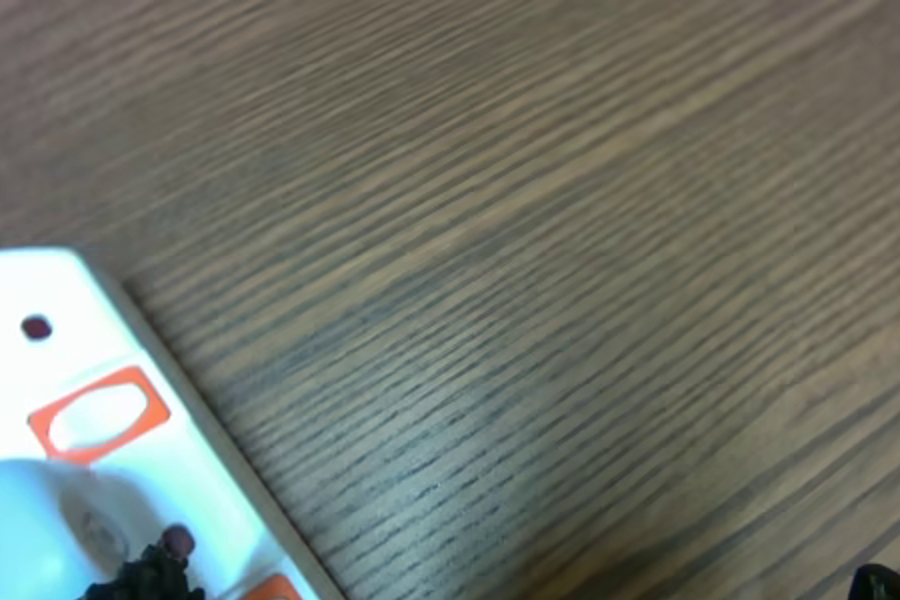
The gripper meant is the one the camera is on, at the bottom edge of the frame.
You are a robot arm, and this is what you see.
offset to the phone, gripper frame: 4 inches to the left, 1 inch up, 2 inches forward.
